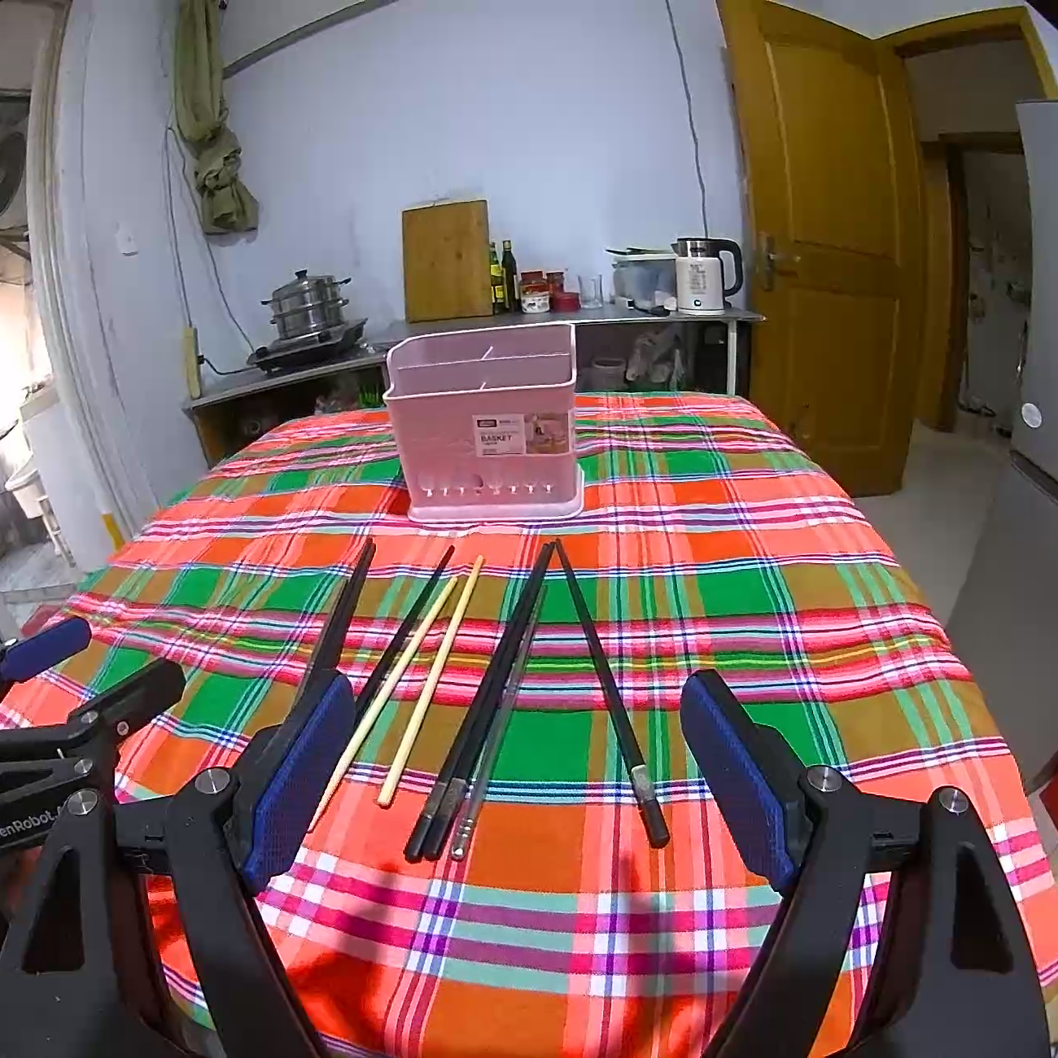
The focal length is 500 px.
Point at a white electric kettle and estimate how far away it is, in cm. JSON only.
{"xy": [699, 269], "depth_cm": 121.7}
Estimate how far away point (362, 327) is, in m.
1.724
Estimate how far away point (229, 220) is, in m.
1.370
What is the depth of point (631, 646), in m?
0.269
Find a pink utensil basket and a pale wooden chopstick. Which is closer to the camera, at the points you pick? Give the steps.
Pink utensil basket: pixel (482, 405), depth ≈ 35.7 cm
Pale wooden chopstick: pixel (459, 611), depth ≈ 30.7 cm
Compare the depths: 30.7 < 35.7
Answer: pale wooden chopstick
